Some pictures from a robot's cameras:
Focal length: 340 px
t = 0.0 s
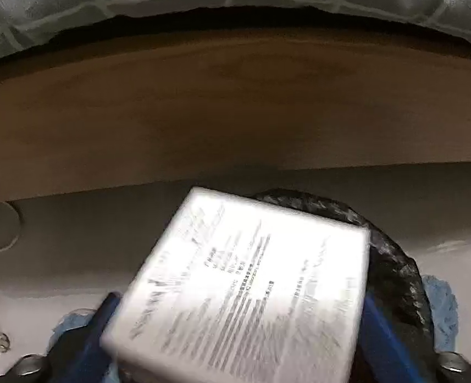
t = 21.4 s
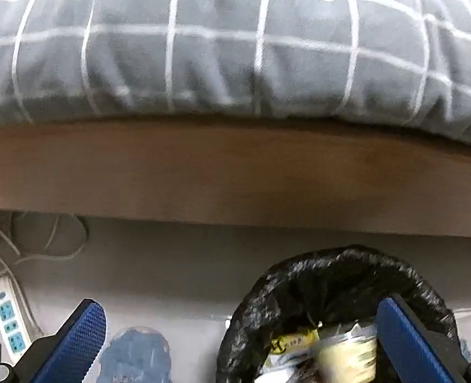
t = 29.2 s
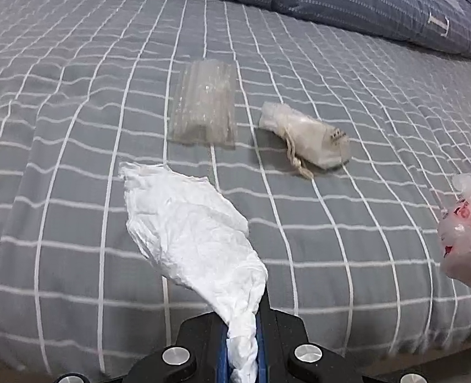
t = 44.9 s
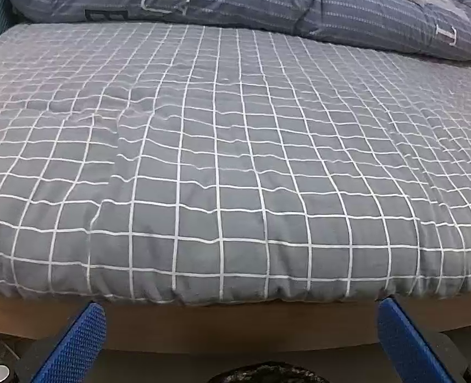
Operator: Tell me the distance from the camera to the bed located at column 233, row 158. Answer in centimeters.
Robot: roughly 44.8 centimeters
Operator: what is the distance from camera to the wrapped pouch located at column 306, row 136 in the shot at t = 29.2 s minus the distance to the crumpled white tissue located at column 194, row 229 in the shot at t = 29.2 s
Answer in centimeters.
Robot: roughly 21.1 centimeters
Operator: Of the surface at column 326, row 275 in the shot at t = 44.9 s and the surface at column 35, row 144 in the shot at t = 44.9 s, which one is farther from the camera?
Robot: the surface at column 35, row 144 in the shot at t = 44.9 s
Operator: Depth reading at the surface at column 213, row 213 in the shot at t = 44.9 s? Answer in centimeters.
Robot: roughly 36.4 centimeters
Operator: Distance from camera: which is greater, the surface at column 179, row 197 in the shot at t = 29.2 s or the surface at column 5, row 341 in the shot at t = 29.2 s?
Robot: the surface at column 5, row 341 in the shot at t = 29.2 s
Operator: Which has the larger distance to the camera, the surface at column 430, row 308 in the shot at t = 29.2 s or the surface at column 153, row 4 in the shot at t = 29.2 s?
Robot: the surface at column 153, row 4 in the shot at t = 29.2 s
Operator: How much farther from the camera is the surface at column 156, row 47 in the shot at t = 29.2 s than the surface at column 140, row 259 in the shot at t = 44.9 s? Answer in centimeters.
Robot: 16.7 centimeters
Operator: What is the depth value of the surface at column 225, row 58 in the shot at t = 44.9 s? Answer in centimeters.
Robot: roughly 74.3 centimeters
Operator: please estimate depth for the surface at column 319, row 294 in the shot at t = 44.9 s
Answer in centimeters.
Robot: roughly 35.5 centimeters
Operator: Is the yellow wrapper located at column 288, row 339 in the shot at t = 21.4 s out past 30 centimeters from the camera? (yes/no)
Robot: yes
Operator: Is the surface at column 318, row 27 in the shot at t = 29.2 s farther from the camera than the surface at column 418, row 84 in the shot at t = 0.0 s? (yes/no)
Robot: yes
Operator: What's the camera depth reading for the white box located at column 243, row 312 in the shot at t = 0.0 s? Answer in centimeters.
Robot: roughly 8.7 centimeters
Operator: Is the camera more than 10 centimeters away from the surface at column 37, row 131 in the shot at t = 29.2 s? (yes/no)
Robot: yes
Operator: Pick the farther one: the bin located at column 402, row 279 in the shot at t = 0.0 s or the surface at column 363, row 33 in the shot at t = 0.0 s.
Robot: the bin located at column 402, row 279 in the shot at t = 0.0 s
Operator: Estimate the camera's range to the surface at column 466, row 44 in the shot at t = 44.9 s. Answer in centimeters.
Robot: roughly 101.3 centimeters
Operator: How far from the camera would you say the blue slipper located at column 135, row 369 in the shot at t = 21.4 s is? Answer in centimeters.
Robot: roughly 47.0 centimeters
